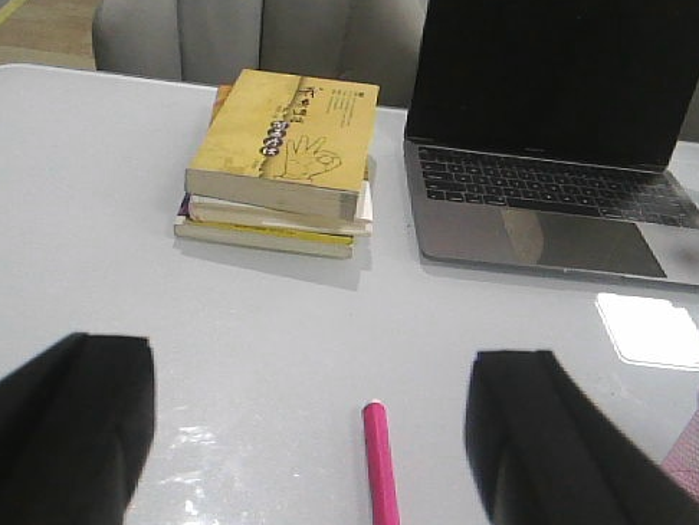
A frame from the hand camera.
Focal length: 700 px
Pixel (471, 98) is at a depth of 759 millimeters.
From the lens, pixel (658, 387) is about 545 millimeters away.
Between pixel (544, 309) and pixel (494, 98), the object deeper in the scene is pixel (494, 98).
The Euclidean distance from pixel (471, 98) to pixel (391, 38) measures 305 millimeters.
